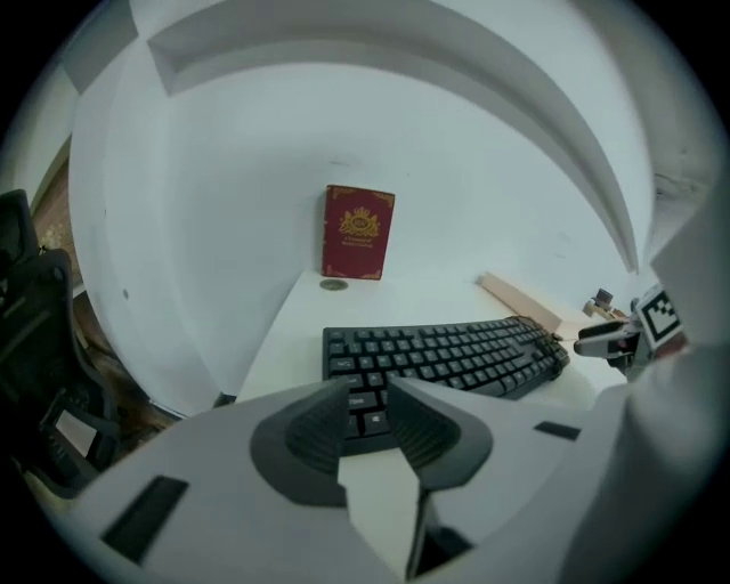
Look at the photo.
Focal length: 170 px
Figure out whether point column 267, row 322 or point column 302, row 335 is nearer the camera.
point column 302, row 335
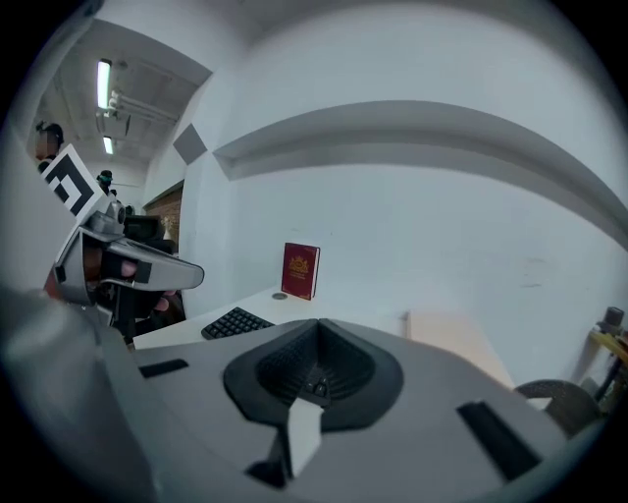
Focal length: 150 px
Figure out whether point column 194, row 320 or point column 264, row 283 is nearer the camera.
point column 194, row 320
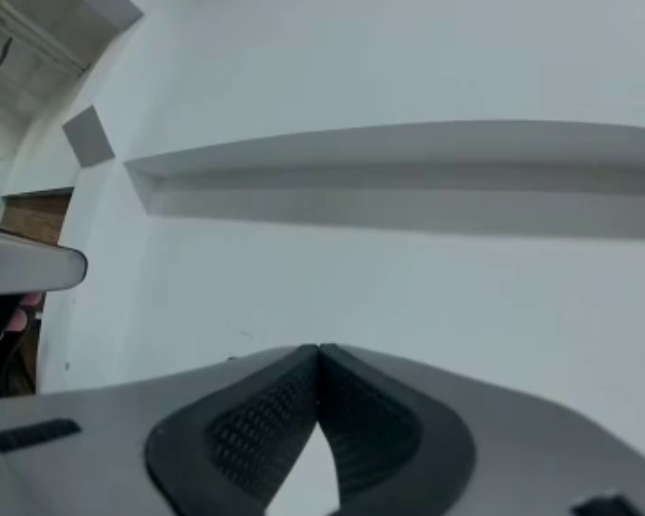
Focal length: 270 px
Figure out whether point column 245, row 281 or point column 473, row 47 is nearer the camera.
point column 473, row 47
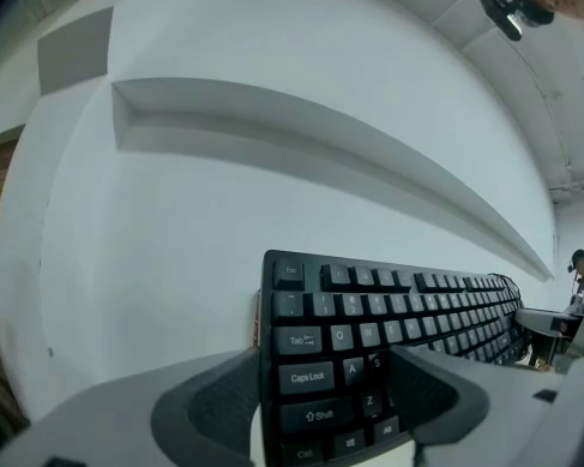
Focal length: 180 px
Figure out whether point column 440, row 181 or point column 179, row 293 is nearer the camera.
point column 179, row 293
